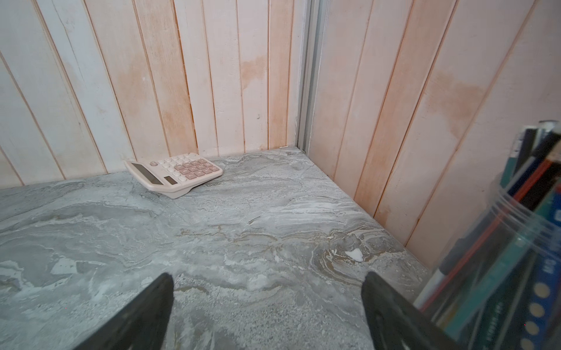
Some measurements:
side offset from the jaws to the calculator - 19.6 centimetres left.
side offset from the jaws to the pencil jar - 13.3 centimetres right.
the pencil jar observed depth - 12.1 centimetres.
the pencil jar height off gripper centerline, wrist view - 2.9 centimetres down.
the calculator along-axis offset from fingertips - 27.3 centimetres.
